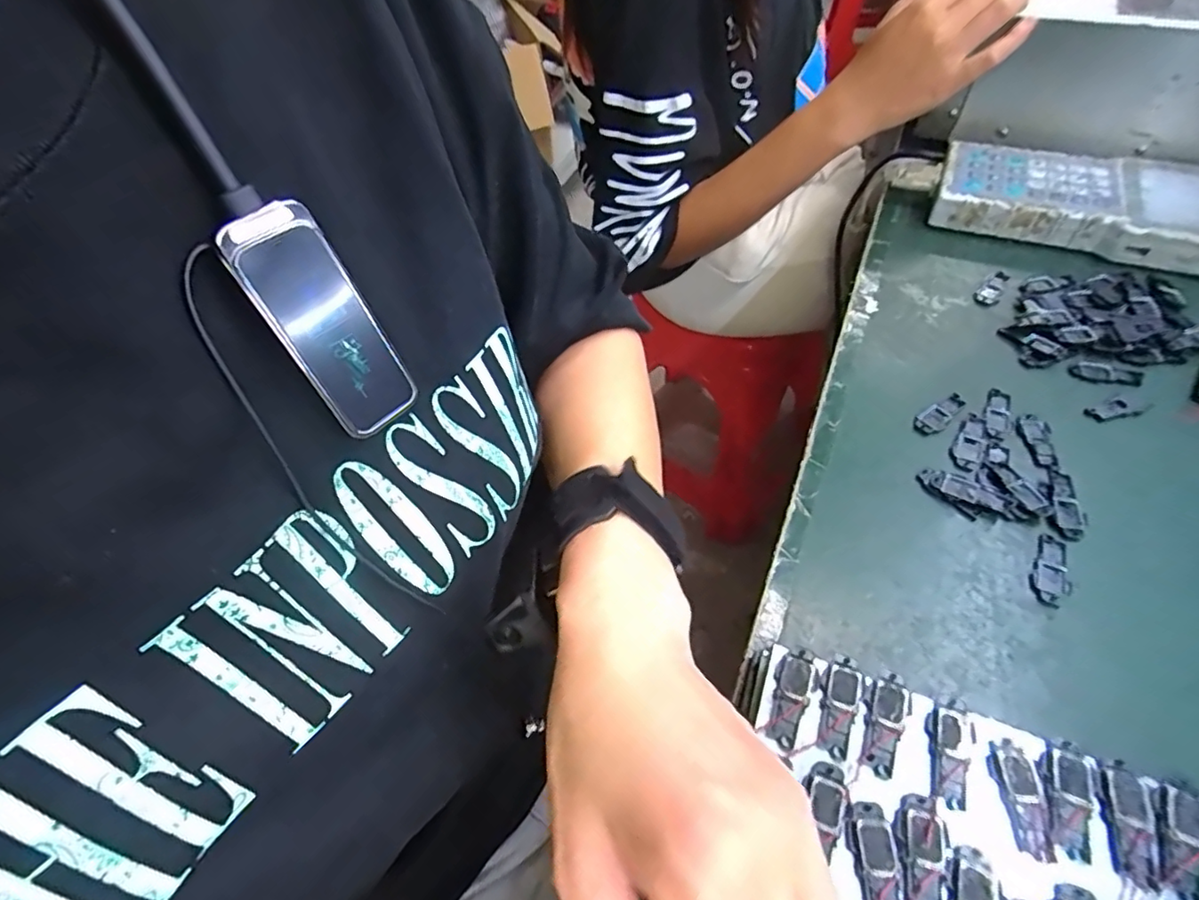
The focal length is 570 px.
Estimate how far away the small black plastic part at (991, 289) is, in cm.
42.7
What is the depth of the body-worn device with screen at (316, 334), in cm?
16.3
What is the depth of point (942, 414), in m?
0.361
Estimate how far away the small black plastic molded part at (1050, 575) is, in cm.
29.5
